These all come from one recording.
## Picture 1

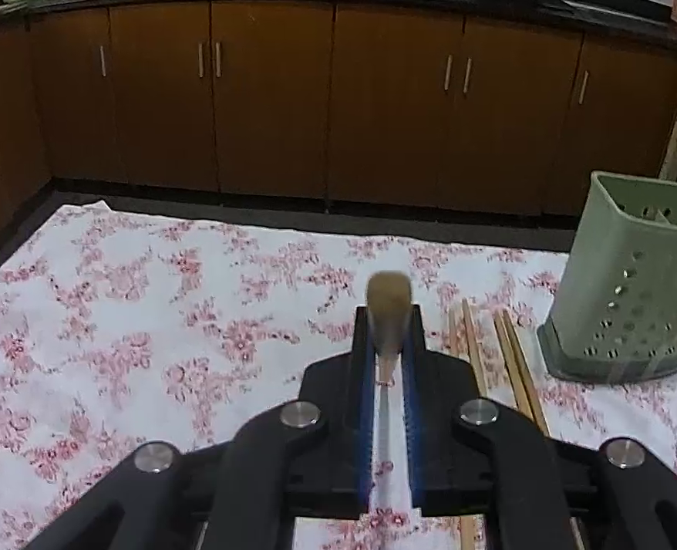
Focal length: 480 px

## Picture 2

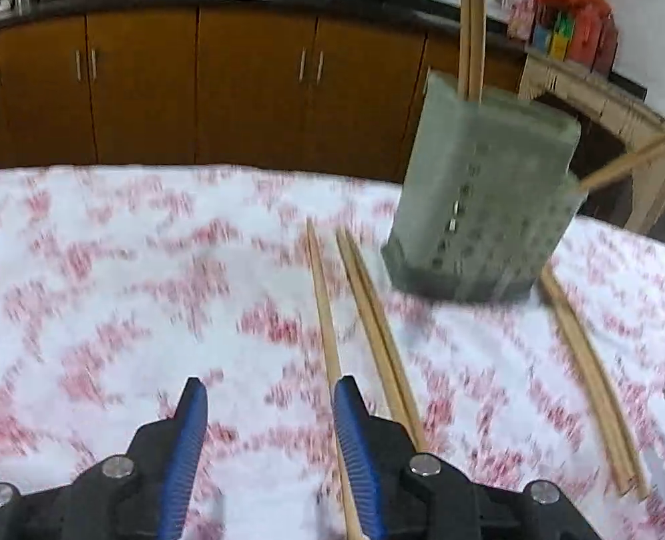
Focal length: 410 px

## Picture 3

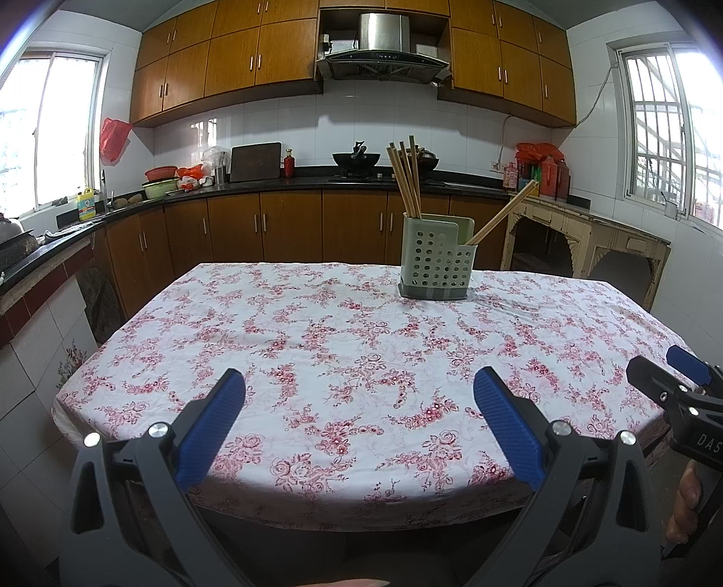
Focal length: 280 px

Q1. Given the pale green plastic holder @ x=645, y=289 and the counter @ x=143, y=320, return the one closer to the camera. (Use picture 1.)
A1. the pale green plastic holder

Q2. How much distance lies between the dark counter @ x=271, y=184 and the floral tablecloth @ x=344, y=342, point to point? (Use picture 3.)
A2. 4.9 feet

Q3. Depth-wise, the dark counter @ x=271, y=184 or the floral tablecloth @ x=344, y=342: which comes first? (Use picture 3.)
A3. the floral tablecloth

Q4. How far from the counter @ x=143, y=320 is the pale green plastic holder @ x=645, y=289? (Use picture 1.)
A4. 1.2 feet

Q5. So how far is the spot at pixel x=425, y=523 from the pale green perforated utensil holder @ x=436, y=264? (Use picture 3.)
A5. 1.3 feet

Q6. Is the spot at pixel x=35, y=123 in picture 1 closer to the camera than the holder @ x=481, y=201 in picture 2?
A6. no

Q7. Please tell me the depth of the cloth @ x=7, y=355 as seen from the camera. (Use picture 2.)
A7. 0.6 feet

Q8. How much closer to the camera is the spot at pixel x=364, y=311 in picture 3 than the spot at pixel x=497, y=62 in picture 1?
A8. 2.6 feet

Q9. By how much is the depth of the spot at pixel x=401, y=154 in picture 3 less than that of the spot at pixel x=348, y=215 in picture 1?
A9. 4.1 feet

